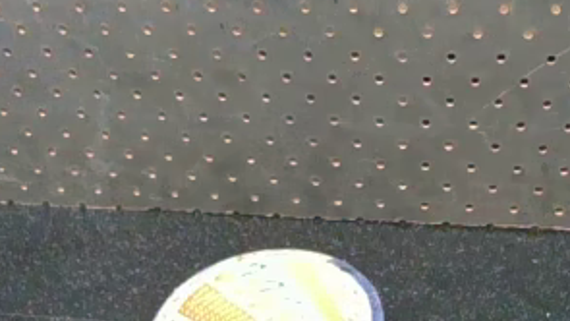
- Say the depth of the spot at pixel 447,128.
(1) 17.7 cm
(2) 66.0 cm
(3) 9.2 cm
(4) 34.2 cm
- (4)
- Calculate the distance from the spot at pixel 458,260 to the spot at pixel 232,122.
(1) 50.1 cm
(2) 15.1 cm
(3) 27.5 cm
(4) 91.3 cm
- (2)
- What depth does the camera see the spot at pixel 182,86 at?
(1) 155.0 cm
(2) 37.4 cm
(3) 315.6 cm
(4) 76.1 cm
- (2)
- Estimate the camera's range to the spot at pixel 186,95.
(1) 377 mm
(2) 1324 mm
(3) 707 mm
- (1)
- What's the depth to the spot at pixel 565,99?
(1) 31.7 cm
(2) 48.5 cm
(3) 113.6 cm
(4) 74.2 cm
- (1)
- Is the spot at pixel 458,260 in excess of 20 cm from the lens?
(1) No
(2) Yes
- (2)
